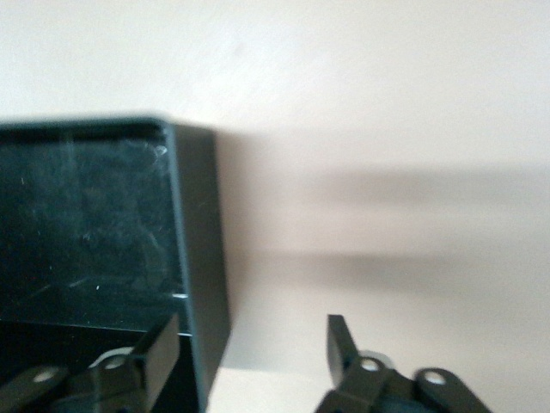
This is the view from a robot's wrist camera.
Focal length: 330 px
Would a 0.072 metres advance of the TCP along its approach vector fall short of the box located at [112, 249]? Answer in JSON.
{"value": true}

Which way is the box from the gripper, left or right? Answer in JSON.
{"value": "left"}

